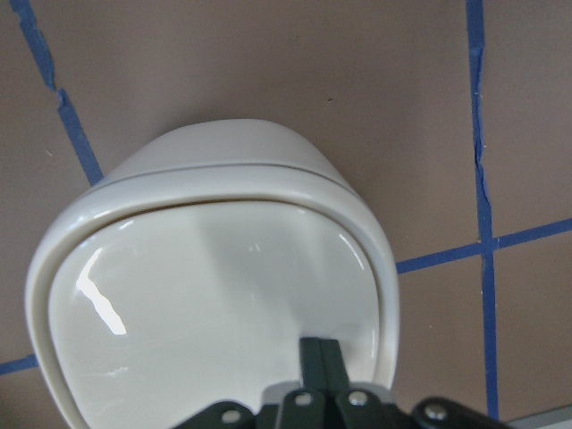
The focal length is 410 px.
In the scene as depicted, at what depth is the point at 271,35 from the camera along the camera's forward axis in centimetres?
23.2

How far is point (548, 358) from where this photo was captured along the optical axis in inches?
13.68

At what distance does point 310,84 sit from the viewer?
0.245m

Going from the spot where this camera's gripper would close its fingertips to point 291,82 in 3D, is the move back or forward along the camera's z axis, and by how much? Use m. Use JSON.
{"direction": "forward", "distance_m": 0.084}

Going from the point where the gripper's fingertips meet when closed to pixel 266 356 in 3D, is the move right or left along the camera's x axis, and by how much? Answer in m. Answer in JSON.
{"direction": "left", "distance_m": 0.020}

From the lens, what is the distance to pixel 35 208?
25.9 cm

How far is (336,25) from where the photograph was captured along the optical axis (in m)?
0.233

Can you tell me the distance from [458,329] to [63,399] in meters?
0.280

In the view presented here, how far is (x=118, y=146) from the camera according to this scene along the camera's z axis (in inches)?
9.77

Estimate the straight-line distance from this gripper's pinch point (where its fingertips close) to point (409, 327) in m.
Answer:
0.183

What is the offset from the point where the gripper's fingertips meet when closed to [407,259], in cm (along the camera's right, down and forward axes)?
(7.3, -2.6, 13.8)

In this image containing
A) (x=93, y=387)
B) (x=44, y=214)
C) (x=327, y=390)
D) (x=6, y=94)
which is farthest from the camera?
(x=44, y=214)

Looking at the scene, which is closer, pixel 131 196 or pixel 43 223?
pixel 131 196

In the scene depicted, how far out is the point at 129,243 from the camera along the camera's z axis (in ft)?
0.423

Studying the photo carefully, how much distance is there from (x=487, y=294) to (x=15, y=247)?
336 mm

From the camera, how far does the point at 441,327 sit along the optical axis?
32.4cm

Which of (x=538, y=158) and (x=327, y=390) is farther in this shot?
(x=538, y=158)

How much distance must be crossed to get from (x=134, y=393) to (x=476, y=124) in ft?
0.793

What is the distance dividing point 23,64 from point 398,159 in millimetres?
226

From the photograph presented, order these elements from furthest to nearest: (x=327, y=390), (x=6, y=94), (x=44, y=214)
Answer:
1. (x=44, y=214)
2. (x=6, y=94)
3. (x=327, y=390)

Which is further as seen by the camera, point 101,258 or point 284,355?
point 284,355

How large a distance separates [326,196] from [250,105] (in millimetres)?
135

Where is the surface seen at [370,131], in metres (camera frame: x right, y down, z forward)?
(0.050, -0.050, 0.259)

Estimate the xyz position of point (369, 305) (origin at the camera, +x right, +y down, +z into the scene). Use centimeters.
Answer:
(2.8, 3.3, 14.6)

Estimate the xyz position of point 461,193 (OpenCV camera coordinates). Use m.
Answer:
(0.116, -0.012, 0.281)

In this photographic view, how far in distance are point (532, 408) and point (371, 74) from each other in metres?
0.333

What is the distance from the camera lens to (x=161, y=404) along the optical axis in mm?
154
